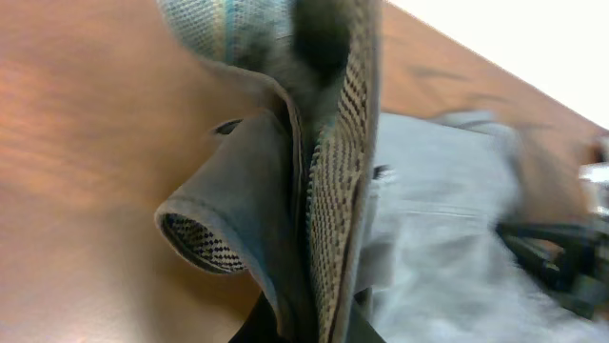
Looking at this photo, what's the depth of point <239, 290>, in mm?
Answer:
239 millimetres.
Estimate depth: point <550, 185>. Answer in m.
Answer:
0.469 metres.
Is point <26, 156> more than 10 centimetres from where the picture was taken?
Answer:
Yes.
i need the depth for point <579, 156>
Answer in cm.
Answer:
53.8 centimetres.
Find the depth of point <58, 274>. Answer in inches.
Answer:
7.7 inches.
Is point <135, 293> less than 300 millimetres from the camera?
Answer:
Yes.
